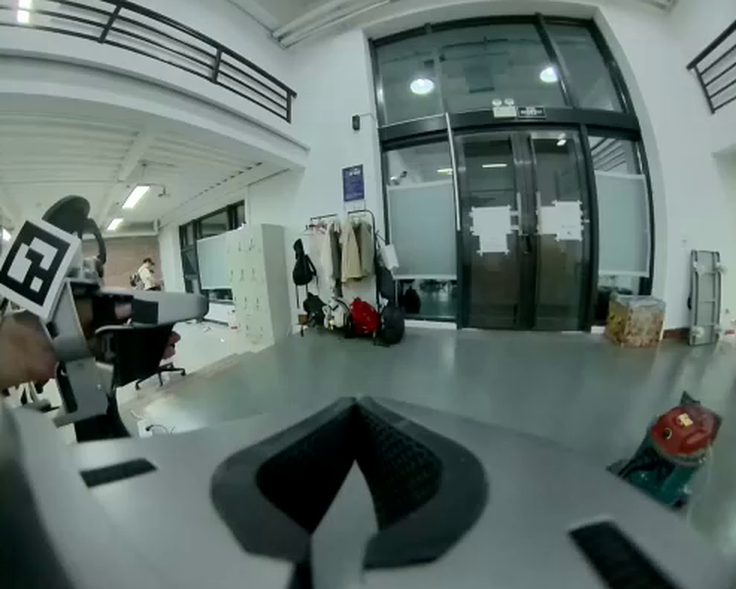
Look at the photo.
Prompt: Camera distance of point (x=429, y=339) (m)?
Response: About 2.555 m from the camera.

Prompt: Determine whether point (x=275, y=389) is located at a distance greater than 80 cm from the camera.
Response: Yes

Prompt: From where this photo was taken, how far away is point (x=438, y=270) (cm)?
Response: About 281.4 cm.

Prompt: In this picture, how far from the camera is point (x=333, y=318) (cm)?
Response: Its depth is about 270.9 cm.

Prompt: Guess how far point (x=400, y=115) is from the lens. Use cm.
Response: I'd say 254.0 cm.

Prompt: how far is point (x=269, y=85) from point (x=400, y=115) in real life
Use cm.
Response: 192.7 cm or so.

